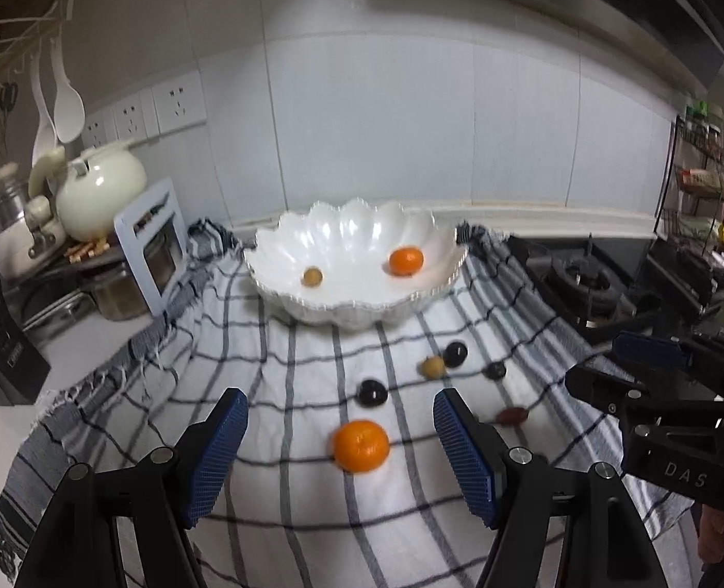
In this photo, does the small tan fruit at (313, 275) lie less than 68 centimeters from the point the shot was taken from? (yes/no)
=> Yes.
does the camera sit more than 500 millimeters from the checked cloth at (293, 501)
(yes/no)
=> No.
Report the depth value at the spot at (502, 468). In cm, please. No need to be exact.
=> 7 centimeters.
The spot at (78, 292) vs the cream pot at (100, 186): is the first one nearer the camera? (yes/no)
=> No.
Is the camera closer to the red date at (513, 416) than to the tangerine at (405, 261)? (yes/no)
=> Yes.
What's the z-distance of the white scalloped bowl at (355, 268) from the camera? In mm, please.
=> 462 millimeters.
